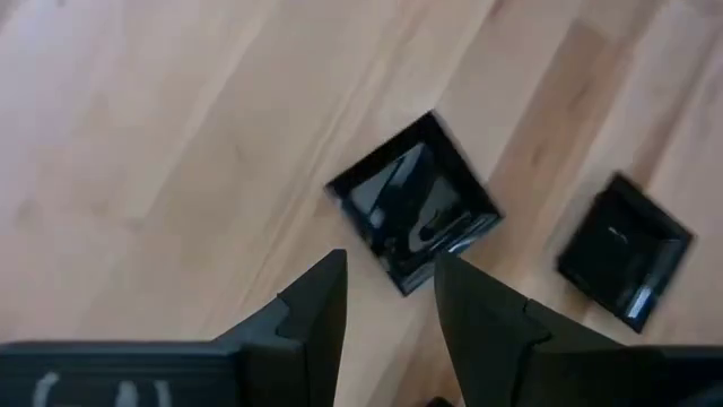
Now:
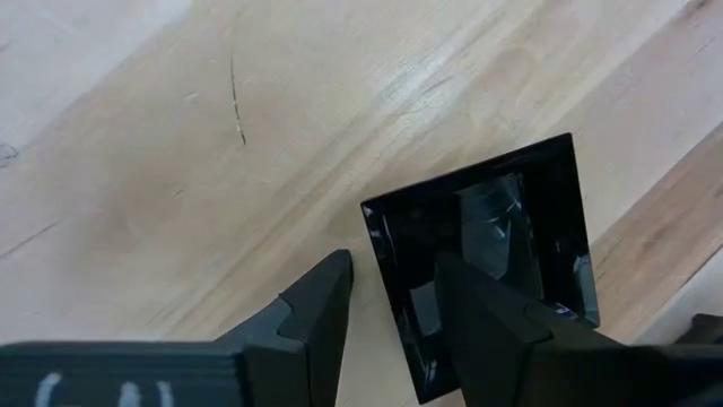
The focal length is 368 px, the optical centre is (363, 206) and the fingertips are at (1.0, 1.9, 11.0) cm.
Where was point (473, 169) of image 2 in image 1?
[388, 148]
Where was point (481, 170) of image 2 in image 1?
[396, 148]
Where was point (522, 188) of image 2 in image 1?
[428, 150]
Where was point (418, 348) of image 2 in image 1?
[396, 272]
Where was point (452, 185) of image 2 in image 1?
[380, 163]
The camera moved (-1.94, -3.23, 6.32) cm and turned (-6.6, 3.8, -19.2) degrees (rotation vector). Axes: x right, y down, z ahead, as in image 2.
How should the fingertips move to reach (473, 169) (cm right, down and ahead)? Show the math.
Same point in image 1: (388, 148)
Lens distortion: small
Without the rotation = (388, 148) rotated by (6.6, -3.8, 19.2) degrees = (389, 112)
Disparity in x = 389 - 473 = -84 px
Pixels from centre = 389 - 363 = 26 px
Depth = (focal length * move right - pixels from centre * move ahead) / disparity = (368 * (-1.94) - 26 * 6.32) / (-84) = (-713.92 - 164.32) / (-84) = -878.24 / (-84) = 10.5 cm
Right of the camera = (x - centre x) * depth / focal length = (473 - 363) * 10.5 / 368 = 3.1 cm
Down from the camera = (y - centre y) * depth / focal length = (169 - 206) * 10.5 / 368 = -1.1 cm
Offset = (right, down, depth) - fingertips = (3.1, -1.1, 10.5) - (1.0, 1.9, 11.0) = (2.1, -3.0, -0.5) cm
Is that point where the fingertips would close? no
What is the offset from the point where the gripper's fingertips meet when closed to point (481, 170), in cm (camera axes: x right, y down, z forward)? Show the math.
Same point in image 1: (396, 148)
Lens distortion: small
Without the rotation = (396, 148) rotated by (6.6, -3.8, 19.2) degrees = (397, 115)
Disparity in x = 397 - 481 = -84 px
Pixels from centre = 397 - 363 = 34 px
Depth = (focal length * move right - pixels from centre * move ahead) / disparity = (368 * (-1.94) - 34 * 6.32) / (-84) = (-713.92 - 214.88) / (-84) = -928.8 / (-84) = 11.1 cm
Right of the camera = (x - centre x) * depth / focal length = (481 - 363) * 11.1 / 368 = 3.6 cm
Down from the camera = (y - centre y) * depth / focal length = (170 - 206) * 11.1 / 368 = -1.1 cm
Offset = (right, down, depth) - fingertips = (3.6, -1.1, 11.1) - (1.0, 1.9, 11.0) = (2.6, -3.0, 0.1) cm
Is that point where the fingertips would close? no
